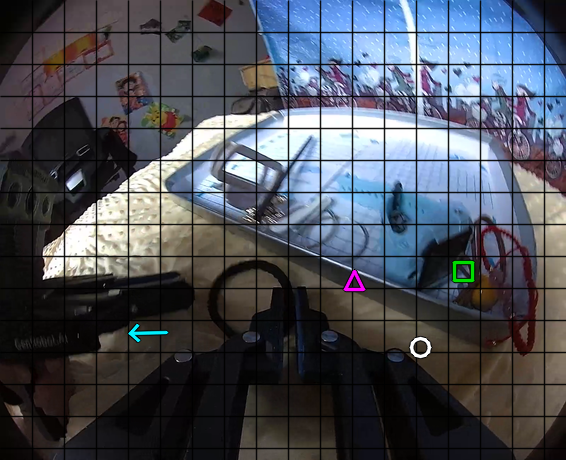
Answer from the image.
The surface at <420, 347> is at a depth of eight centimetres.
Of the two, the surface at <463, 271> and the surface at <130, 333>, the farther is the surface at <130, 333>.
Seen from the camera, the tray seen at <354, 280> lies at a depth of ten centimetres.
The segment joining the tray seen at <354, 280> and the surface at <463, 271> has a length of six centimetres.
